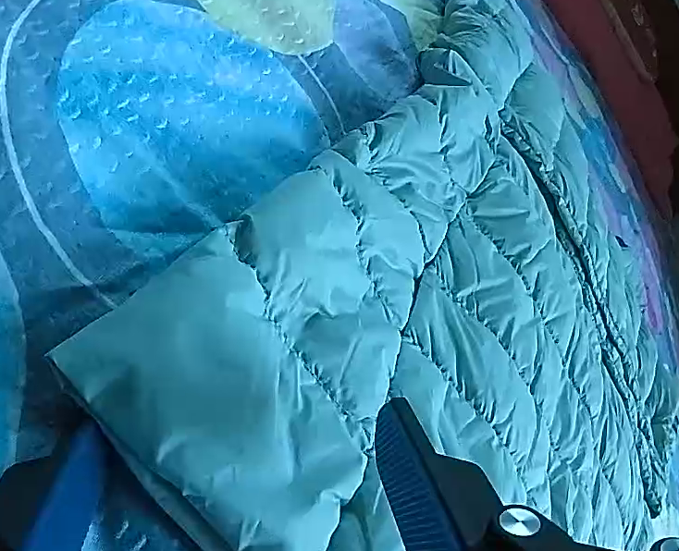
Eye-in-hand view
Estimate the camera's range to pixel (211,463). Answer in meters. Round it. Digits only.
0.11

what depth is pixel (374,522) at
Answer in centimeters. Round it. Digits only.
13

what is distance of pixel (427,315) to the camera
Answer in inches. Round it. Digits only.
8

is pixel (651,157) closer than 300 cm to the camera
Yes

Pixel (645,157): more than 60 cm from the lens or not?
Yes

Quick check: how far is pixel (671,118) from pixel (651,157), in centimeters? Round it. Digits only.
42

